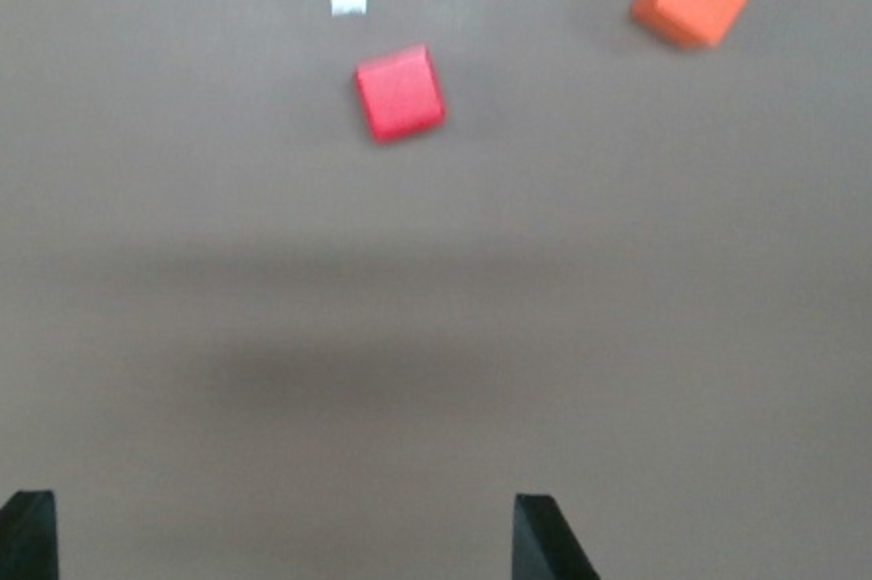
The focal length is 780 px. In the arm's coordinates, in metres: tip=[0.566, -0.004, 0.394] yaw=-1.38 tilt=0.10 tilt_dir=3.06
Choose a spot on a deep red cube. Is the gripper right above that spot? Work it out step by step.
Deep red cube: at (399, 95)
Where the gripper would land: (336, 204)
Error right in the image ~ 0.043 m
Error up in the image ~ 0.078 m
Image right, in the arm's axes = (cos(yaw), sin(yaw)) = (cos(-1.38), sin(-1.38)) = (0.190, -0.982)
Image up, in the arm's axes = (-sin(yaw), cos(yaw)) = (0.982, 0.190)
Move = error right * image right + error up * image up = 0.043 * (0.190, -0.982) + 0.078 * (0.982, 0.190) = (0.085, -0.027) m
Target = tip + move = (0.566, -0.004) + (0.085, -0.027) = (0.651, -0.031) m
Distance to move = sqrt(0.085**2 + (-0.027)**2) = 0.089 m
Lined up (within 0.02 m)? 0.089 >= 0.02, so no
